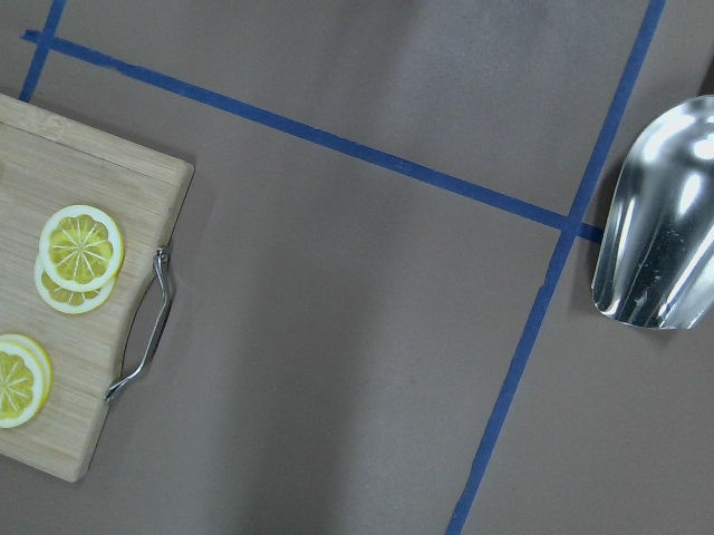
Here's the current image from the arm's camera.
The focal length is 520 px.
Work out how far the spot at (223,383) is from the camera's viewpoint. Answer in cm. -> 36.4
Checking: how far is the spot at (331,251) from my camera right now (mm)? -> 359
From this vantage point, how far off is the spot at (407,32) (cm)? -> 35.4
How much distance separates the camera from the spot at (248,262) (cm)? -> 36.3
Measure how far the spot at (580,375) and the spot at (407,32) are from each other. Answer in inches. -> 10.3
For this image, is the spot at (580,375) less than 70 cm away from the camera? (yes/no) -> yes
